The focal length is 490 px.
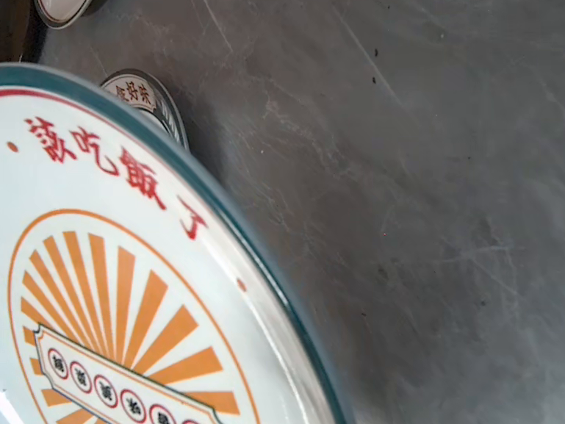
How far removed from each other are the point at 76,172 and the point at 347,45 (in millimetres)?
143

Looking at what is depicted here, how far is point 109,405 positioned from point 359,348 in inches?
4.17

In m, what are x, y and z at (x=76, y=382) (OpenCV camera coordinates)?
(-0.069, 0.053, 0.179)

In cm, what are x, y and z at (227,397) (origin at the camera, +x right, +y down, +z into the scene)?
(-1.4, 4.5, 13.3)

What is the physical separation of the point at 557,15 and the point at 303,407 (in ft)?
0.491

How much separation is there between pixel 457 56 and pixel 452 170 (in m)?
0.043

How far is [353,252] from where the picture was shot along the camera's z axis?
0.228 metres

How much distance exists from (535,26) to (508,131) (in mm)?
36

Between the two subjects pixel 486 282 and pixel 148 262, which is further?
pixel 486 282

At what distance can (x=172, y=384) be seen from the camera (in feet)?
0.480

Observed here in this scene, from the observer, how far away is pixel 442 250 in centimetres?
19.5

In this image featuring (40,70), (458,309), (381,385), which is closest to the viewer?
(40,70)

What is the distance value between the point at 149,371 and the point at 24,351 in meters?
0.066

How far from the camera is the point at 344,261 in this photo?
0.232m

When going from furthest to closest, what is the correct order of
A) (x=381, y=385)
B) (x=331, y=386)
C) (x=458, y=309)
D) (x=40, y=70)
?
(x=381, y=385)
(x=458, y=309)
(x=40, y=70)
(x=331, y=386)

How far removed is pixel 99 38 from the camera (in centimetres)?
42.8

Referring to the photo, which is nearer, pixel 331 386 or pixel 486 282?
pixel 331 386

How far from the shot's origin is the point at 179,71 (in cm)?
33.6

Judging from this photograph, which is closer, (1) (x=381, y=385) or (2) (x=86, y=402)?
(2) (x=86, y=402)

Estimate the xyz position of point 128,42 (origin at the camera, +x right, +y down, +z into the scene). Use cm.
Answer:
(-11.6, -12.3, 39.1)

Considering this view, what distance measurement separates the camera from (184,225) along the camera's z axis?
0.117 m

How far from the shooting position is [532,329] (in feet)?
0.555

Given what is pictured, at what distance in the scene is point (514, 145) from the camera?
174 millimetres
